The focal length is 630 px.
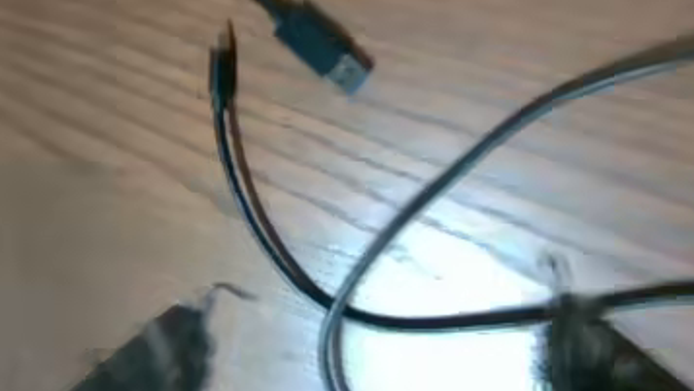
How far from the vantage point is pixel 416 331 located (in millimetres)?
278

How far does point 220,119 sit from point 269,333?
0.104 metres

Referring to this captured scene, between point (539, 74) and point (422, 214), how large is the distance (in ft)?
0.241

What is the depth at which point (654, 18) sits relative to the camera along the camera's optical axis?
21.1 centimetres

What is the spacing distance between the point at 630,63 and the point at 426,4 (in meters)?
0.078

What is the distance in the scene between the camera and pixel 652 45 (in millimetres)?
213

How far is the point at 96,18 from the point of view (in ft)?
0.977

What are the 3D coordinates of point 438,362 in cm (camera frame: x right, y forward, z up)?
(3.9, 27.8, -7.1)

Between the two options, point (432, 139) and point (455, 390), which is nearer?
point (432, 139)

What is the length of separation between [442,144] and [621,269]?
0.268 feet

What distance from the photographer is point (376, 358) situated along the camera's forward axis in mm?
289

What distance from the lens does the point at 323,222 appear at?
280mm

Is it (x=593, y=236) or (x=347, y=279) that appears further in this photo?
(x=347, y=279)

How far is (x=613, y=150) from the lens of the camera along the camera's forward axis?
0.228 meters

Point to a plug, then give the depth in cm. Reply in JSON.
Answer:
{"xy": [323, 45], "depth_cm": 25.3}

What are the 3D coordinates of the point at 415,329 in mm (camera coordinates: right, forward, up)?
(29, 278, -57)

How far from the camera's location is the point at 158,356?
0.081 m

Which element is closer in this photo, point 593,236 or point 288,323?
point 593,236
